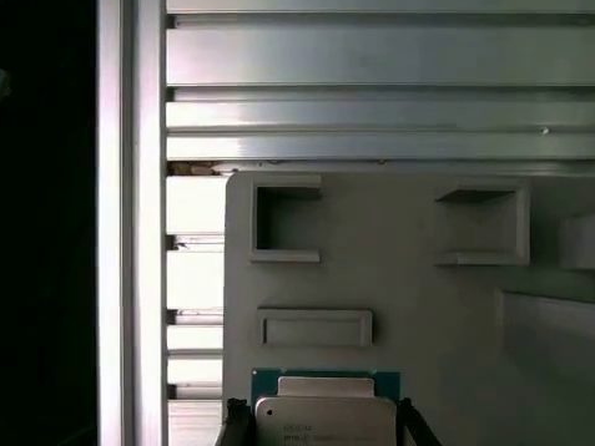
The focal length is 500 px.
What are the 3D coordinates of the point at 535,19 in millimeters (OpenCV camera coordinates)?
(129, -110, 274)

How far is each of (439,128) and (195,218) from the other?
140 millimetres

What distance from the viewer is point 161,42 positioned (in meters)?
0.273

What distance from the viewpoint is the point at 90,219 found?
3.580 feet

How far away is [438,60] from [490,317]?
0.459 feet

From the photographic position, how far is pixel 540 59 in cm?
27.2

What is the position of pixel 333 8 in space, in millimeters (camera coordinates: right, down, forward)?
(19, -116, 275)

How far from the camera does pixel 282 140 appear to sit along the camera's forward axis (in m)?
0.269

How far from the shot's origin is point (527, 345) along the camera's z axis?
225 millimetres

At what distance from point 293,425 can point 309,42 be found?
204 mm

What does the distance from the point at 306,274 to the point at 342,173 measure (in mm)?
56

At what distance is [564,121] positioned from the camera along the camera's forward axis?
0.886 feet

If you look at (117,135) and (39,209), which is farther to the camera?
(39,209)

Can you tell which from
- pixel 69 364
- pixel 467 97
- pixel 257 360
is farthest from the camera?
pixel 69 364

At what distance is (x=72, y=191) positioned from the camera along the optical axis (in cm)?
109.4

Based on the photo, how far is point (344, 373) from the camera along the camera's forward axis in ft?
0.512

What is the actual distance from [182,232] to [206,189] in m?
0.026

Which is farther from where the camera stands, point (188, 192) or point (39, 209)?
point (39, 209)

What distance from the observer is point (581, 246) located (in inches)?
9.57

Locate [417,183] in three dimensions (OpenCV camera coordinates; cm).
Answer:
(6.2, -2.0, 26.0)

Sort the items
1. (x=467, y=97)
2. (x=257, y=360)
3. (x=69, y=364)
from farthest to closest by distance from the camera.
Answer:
(x=69, y=364), (x=467, y=97), (x=257, y=360)

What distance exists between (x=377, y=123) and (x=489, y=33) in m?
0.079

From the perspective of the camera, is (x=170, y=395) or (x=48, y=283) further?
(x=48, y=283)
